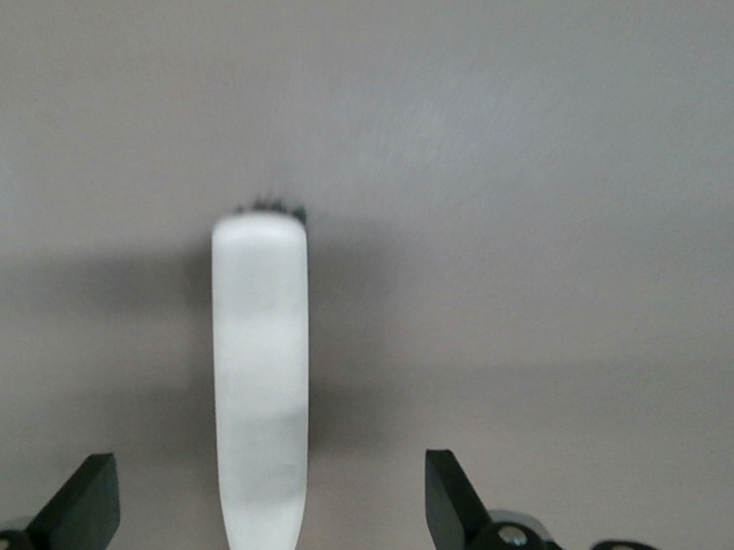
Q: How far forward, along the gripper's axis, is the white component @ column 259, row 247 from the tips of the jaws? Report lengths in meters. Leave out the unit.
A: 0.053
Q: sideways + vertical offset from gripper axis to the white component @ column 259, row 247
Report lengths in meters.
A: left: 0.007, up: 0.063
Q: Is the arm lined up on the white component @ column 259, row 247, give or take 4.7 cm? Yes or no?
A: no
